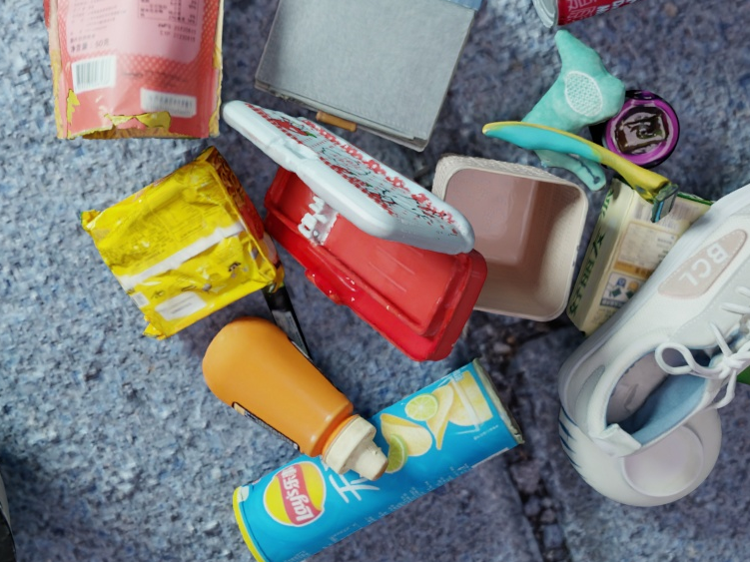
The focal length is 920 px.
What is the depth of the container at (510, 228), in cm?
61.8
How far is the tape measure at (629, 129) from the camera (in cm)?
63.9
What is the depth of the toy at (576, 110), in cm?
62.5
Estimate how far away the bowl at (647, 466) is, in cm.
67.3
